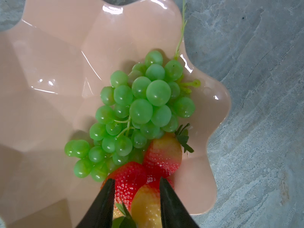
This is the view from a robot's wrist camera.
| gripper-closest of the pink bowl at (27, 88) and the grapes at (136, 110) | the grapes |
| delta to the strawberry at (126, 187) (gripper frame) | 1 centimeter to the left; 3 centimeters down; 2 centimeters forward |
